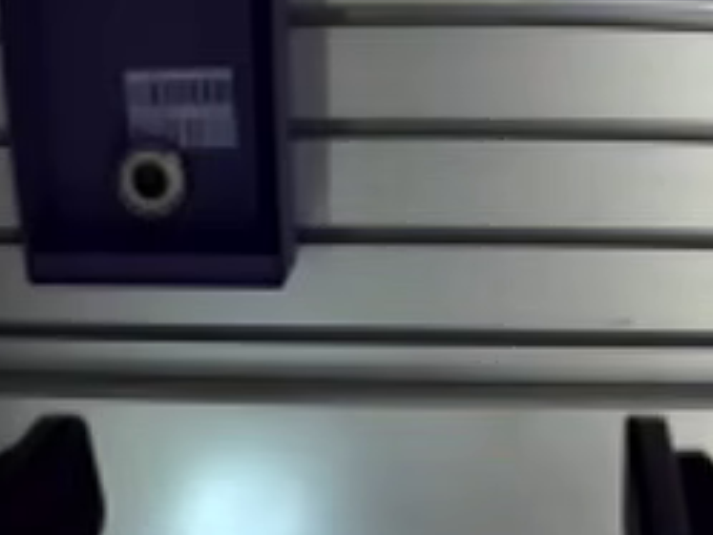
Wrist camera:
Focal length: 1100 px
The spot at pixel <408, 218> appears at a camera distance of 49.4 centimeters.
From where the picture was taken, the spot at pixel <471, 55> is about 46.3 centimeters away.
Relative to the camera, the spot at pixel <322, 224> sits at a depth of 50.5 centimeters.
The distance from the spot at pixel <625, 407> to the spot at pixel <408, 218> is 13.5 centimeters.
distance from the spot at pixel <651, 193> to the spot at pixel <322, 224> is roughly 15.0 centimeters
